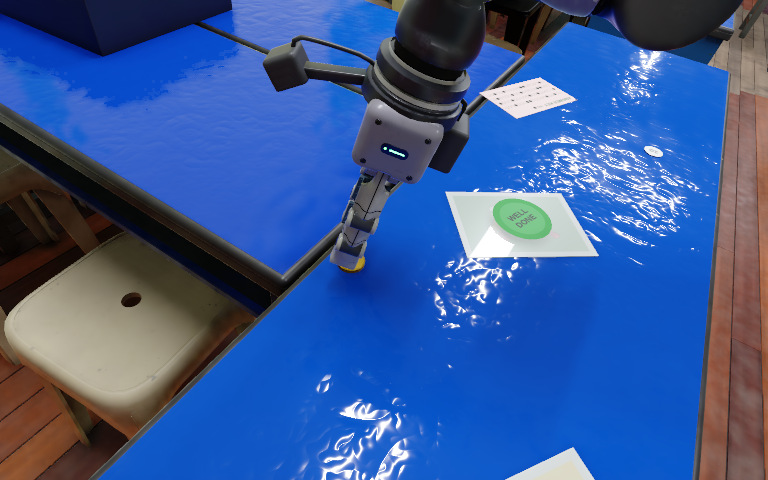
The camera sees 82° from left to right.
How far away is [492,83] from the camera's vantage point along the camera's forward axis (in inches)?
29.63

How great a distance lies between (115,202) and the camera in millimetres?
604

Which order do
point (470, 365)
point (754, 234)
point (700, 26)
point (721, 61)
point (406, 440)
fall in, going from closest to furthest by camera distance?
point (700, 26) → point (406, 440) → point (470, 365) → point (754, 234) → point (721, 61)

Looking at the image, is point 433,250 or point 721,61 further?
point 721,61

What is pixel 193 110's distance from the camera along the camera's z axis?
1.926 ft

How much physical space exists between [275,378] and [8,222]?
1350 millimetres

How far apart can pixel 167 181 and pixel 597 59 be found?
82.9cm

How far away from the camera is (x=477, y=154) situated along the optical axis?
0.59m

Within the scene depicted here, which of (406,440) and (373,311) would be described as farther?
(373,311)

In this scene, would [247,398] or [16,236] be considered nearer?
[247,398]

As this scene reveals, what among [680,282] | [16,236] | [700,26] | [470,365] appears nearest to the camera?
[700,26]

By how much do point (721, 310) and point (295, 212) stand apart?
1598 mm

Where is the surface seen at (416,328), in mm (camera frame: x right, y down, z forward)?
(29, 78, 390)

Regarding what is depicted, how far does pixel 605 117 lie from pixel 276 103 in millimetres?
517

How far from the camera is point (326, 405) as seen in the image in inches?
13.10

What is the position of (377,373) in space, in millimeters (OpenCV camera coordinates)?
(-5, 107, 356)

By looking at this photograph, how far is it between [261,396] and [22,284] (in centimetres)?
128.1

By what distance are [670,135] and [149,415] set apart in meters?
0.90

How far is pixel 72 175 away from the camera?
2.069 ft

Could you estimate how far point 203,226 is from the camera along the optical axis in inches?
17.51

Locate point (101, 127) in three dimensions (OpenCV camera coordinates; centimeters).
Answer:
(-34.4, -13.7, 53.8)

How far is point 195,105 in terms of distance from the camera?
596mm

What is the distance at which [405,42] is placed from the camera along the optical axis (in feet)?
0.85
